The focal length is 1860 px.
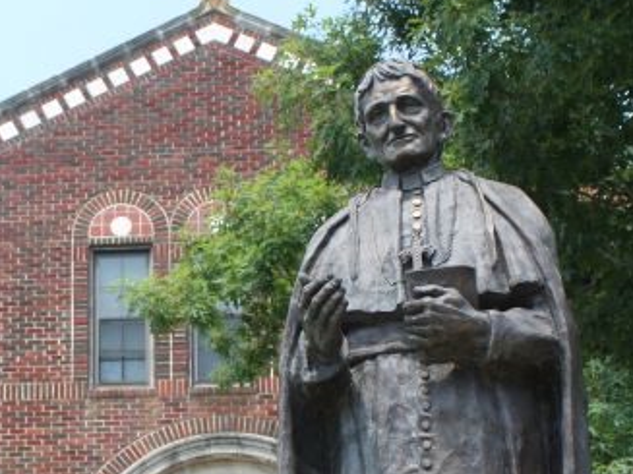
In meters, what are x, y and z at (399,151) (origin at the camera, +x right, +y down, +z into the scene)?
(0.23, -0.24, 5.36)

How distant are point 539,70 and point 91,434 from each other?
12063 mm

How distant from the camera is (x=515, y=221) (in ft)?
17.1

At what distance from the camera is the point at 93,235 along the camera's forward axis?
2322cm

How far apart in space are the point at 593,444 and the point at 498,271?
6.03 m

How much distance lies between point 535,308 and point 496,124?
270 inches

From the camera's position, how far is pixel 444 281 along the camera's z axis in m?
4.91

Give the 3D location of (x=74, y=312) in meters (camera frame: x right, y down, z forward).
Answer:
(-2.98, 0.92, 22.76)

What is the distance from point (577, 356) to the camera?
5116 mm

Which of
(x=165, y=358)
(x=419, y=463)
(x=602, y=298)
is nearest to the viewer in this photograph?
(x=419, y=463)

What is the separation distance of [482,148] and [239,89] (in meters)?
12.2

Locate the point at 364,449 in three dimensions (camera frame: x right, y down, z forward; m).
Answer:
(0.13, 0.57, 4.98)

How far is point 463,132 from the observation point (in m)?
12.0

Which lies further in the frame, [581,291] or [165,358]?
[165,358]

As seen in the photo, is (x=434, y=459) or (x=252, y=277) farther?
(x=252, y=277)

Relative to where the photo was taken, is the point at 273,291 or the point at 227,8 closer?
the point at 273,291

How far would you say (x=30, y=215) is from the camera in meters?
23.3

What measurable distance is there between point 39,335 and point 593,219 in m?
11.7

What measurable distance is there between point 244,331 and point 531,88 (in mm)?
4097

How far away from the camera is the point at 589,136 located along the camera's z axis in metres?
11.9

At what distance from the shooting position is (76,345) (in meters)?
22.6

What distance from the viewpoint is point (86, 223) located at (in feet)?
76.4

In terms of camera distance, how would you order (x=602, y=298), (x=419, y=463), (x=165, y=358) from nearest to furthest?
(x=419, y=463) → (x=602, y=298) → (x=165, y=358)
